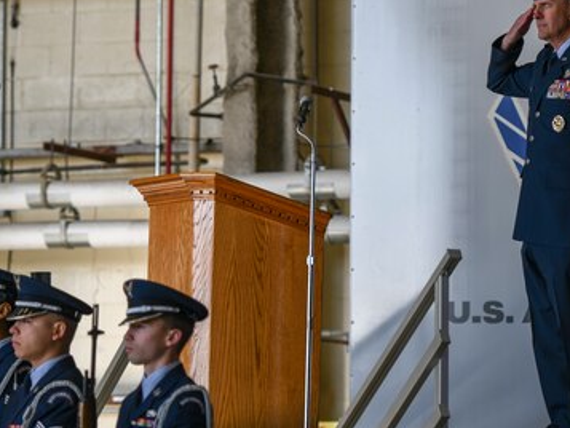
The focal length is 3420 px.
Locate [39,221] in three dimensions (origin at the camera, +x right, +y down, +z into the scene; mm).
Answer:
(-1501, 44, 20845)

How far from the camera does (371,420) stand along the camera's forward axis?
13552 mm

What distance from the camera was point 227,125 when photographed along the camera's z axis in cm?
1939

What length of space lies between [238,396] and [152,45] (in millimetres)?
8748

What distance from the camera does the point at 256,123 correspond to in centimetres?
1922

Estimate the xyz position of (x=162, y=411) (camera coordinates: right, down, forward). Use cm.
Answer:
(-33, 53, 922)

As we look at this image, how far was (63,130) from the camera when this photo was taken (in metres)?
21.2

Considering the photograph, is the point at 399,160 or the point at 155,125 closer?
the point at 399,160

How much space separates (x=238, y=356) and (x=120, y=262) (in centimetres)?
833

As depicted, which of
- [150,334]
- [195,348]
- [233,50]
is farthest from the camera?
[233,50]

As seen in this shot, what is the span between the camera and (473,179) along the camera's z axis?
13.5m

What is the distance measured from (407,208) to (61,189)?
6.40 m

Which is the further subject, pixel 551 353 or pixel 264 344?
pixel 264 344

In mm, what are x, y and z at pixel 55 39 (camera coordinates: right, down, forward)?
(-1434, -1091, 21315)

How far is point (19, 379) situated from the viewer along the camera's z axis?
1051 centimetres

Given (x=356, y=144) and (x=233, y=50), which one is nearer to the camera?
(x=356, y=144)

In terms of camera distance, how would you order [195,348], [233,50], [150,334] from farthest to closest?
[233,50] > [195,348] > [150,334]

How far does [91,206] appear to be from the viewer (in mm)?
20173

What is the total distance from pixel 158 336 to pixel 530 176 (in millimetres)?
1654

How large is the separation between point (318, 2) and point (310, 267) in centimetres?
900

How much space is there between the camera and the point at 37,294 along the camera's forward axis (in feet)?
32.5

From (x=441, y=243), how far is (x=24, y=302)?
390 cm

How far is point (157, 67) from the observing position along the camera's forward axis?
20.8m
